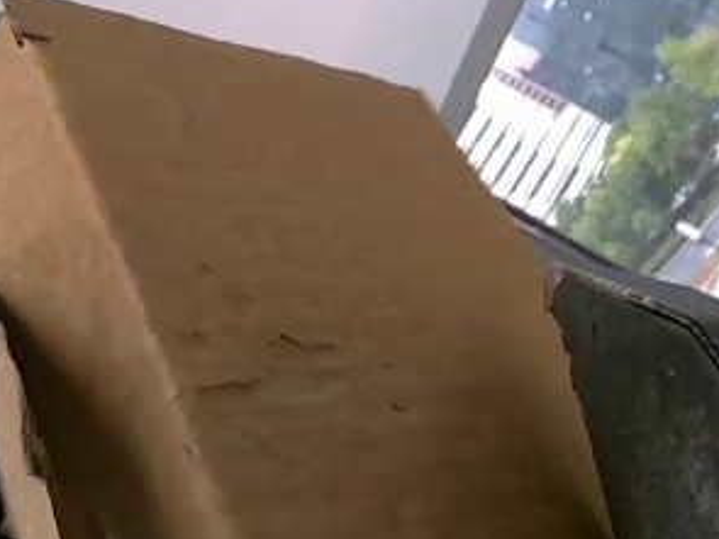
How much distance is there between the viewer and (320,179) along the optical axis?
0.110 meters

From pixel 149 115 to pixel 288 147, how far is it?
0.019 meters

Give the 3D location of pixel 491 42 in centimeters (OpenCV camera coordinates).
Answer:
(12.5, -21.6, 92.4)

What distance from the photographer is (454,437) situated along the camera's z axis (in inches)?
3.67

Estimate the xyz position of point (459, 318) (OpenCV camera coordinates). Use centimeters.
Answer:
(1.1, 0.5, 10.8)

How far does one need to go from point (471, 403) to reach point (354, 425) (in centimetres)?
1.7

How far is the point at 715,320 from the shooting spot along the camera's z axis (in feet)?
0.271

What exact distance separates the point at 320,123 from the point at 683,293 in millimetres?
50

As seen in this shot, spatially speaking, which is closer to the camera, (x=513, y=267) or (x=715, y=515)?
(x=715, y=515)

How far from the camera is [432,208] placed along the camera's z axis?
0.399 ft

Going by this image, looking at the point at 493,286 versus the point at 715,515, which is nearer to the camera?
the point at 715,515

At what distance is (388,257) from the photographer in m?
0.108

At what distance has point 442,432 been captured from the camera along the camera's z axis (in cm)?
9.2

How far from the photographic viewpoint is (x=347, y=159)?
0.117 meters

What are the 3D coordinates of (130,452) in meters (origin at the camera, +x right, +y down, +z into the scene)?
(-0.020, 0.016, 0.080)

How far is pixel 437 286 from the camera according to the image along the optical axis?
0.110m

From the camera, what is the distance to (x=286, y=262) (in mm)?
95

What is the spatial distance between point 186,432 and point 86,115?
0.036 meters

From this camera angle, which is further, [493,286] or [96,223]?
[493,286]
